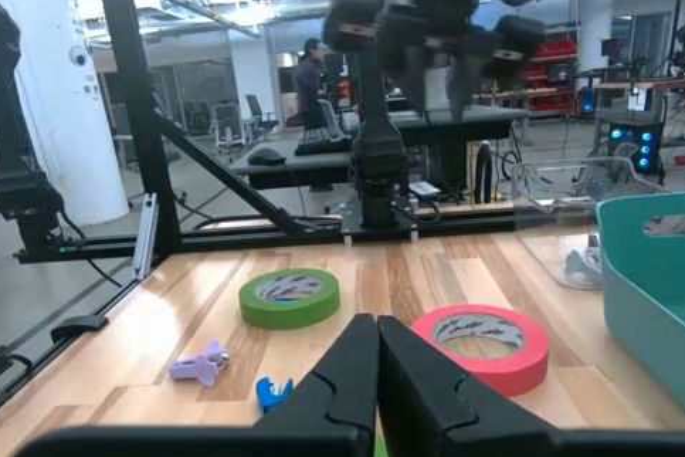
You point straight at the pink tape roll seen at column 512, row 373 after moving 13 cm right and 16 cm down.
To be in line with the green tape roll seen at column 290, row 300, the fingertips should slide 6 cm left.
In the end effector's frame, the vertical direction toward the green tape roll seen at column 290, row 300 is down.
